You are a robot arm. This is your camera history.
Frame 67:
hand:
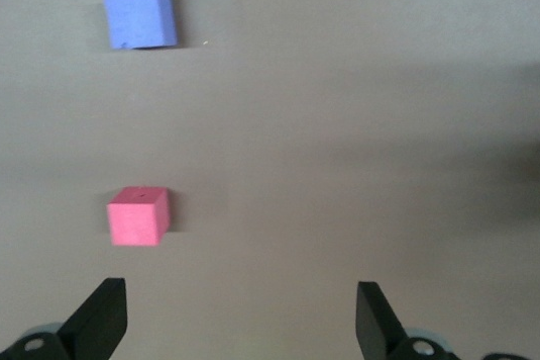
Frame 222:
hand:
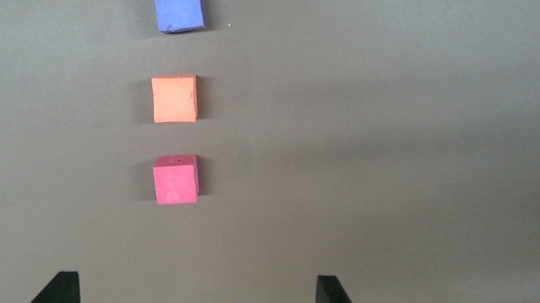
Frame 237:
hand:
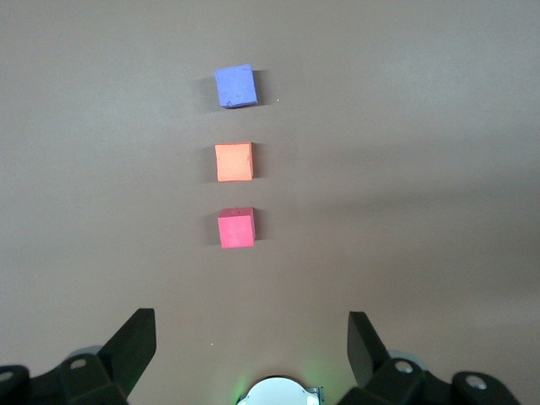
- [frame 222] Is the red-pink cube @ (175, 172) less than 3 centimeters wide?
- no
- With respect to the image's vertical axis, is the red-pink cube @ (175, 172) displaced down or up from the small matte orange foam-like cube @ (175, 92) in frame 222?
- down
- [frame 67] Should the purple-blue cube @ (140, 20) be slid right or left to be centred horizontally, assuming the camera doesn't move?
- right
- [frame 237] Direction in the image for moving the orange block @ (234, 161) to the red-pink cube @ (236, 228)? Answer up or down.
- down
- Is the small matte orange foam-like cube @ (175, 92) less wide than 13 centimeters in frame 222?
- yes
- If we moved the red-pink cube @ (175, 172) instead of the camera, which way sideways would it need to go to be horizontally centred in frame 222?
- right
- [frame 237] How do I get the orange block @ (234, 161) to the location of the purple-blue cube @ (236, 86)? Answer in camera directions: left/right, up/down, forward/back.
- right: 0.6 centimeters, up: 12.0 centimeters, back: 2.8 centimeters
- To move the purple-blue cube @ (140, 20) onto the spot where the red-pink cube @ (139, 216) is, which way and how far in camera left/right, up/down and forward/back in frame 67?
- left: 2.2 centimeters, down: 22.9 centimeters, forward: 6.7 centimeters
